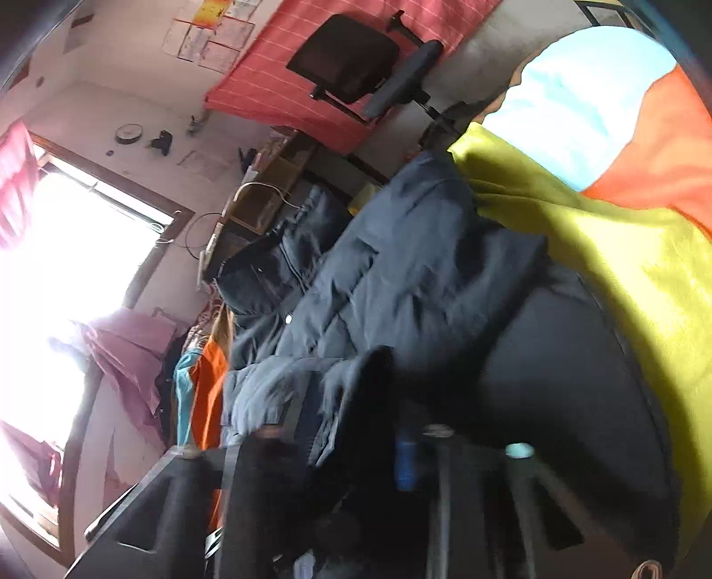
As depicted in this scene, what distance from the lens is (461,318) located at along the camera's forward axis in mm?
133

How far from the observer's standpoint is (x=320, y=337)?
0.229 metres

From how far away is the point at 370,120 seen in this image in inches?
41.25

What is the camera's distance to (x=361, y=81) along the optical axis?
1.016m

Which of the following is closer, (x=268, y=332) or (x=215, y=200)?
(x=268, y=332)

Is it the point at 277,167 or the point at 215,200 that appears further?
the point at 215,200

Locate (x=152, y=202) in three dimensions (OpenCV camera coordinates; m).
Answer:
(-0.989, -0.534, 1.021)

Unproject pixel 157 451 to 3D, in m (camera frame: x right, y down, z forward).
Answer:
(-0.670, 0.491, 0.678)

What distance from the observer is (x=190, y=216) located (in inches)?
44.21

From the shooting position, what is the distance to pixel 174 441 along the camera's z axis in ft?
2.163

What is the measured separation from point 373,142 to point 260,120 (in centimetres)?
72.2

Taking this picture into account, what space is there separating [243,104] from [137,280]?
3.958ft

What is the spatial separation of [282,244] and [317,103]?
1376 millimetres

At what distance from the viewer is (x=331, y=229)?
373mm

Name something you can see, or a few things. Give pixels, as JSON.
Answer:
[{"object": "bright window", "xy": [76, 250]}, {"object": "pink curtain", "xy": [16, 178]}]

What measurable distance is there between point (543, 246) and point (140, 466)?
44.03 inches

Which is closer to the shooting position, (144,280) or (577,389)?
(577,389)

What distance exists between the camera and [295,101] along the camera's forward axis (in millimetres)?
1236
